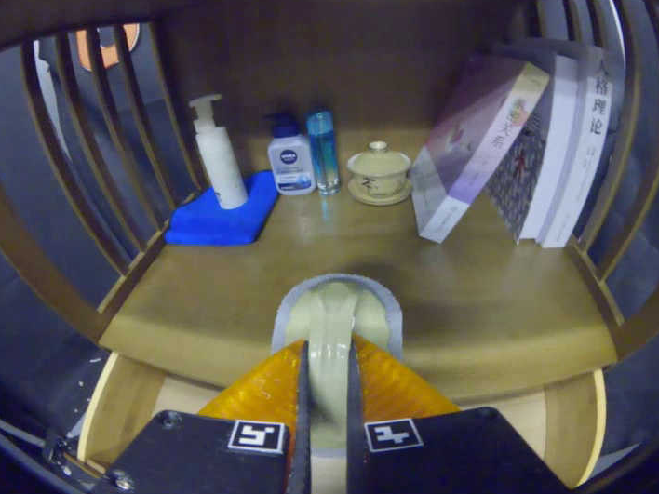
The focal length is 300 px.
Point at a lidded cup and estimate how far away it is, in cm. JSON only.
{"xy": [380, 171], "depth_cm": 35.9}
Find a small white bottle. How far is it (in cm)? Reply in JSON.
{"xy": [290, 162], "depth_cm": 40.6}
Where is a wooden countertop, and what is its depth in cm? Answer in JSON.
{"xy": [495, 301], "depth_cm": 24.2}
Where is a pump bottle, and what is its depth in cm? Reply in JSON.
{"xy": [216, 157], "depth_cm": 36.8}
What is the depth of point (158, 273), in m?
0.320
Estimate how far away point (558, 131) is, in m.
0.210
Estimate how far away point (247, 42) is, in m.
0.324
